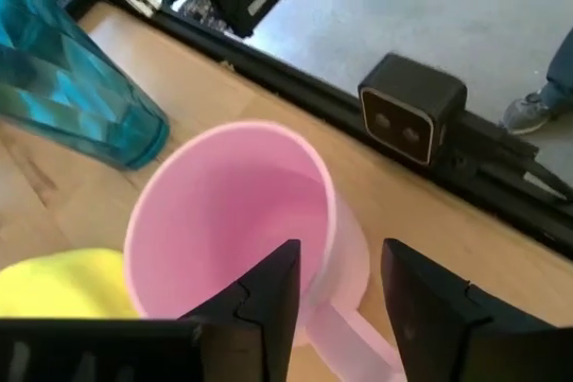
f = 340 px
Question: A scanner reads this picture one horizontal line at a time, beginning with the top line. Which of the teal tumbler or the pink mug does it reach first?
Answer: the teal tumbler

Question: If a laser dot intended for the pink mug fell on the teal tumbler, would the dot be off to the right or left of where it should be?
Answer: left

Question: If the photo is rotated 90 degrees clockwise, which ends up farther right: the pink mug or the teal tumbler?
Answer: the teal tumbler

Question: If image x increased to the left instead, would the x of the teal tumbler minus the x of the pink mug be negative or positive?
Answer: positive

